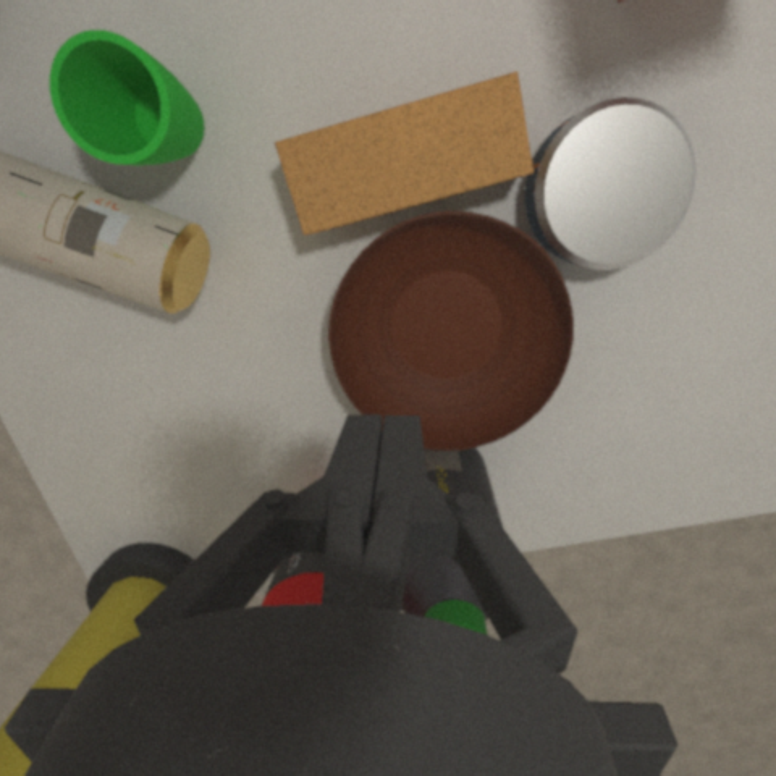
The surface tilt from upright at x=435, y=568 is 36°.
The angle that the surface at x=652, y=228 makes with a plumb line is 90°.
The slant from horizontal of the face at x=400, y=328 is 2°.
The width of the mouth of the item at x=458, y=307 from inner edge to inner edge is 14 centimetres.
